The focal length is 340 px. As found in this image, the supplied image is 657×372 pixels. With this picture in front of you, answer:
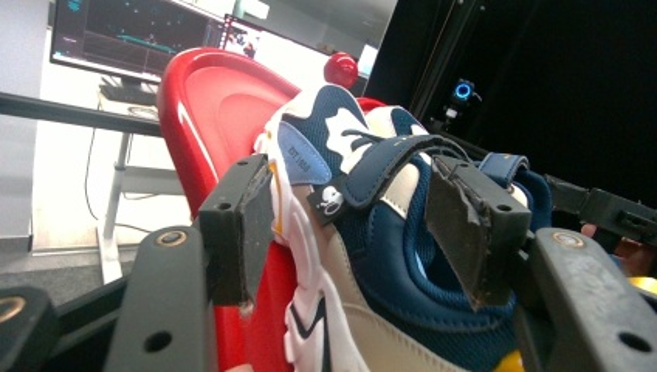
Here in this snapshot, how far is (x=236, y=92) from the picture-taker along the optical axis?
0.250 m

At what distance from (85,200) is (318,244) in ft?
6.380

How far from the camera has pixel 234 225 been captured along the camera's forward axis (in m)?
0.076

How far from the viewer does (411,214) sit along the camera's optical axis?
5.51 inches

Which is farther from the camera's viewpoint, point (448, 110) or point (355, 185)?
point (448, 110)

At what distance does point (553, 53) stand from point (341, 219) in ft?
4.554

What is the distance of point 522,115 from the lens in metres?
1.257

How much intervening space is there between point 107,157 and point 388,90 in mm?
1324

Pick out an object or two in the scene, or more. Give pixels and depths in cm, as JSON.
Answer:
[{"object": "blue strap", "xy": [388, 166], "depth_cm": 14.7}]

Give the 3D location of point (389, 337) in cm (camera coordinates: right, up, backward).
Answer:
(2.3, -5.7, -12.7)

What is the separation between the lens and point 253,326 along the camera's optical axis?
0.153 m

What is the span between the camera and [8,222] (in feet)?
4.223

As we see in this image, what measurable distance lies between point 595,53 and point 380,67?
2.451 feet

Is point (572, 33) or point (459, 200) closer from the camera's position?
point (459, 200)

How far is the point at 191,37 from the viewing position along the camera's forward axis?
1461 millimetres

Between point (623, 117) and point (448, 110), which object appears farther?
point (448, 110)

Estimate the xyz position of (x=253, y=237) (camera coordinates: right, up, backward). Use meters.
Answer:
(-0.019, -0.013, -0.086)

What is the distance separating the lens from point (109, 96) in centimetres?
118.5
